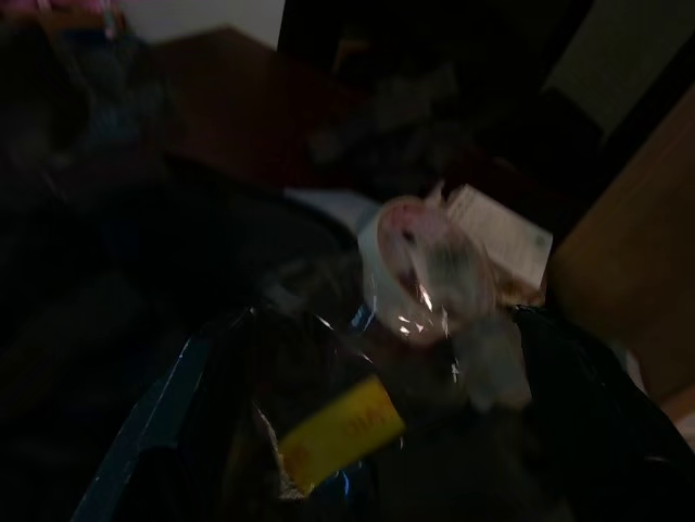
What is the depth value of point (93, 62)? Give it in centimeters. Leave out the unit.
16.1
Say which is nearer to the lens: point (315, 194) or point (112, 164).
point (112, 164)
From where the camera is, is point (315, 480) the more distant one compared to point (292, 200)?
no
how far away is point (315, 194) from point (112, 164)
Give it in centimeters. Leave out the unit.
14.3
Which is farther away in this picture, point (628, 256) or point (512, 213)?
point (512, 213)
I'm wondering how far point (93, 62) is from point (315, 480). Give it in centimeters. Leave out the unit.
16.1
